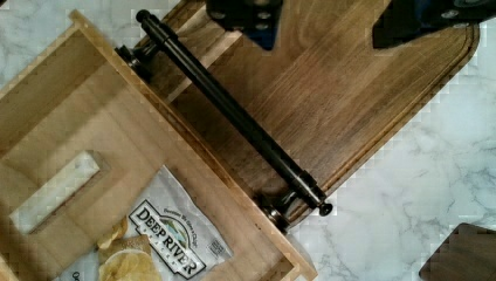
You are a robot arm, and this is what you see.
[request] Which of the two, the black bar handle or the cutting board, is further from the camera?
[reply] The cutting board.
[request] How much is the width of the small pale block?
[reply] 31 mm.
